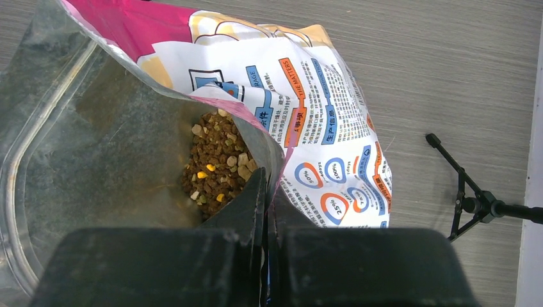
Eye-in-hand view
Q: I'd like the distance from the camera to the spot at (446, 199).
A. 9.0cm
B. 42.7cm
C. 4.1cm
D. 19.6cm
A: B
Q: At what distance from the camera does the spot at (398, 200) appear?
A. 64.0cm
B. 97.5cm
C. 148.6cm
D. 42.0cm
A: D
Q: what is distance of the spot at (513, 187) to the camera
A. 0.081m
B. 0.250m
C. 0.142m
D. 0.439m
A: D
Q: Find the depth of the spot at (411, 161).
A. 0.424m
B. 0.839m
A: A
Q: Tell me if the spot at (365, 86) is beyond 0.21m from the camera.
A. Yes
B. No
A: A
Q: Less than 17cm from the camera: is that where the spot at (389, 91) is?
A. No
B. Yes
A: A
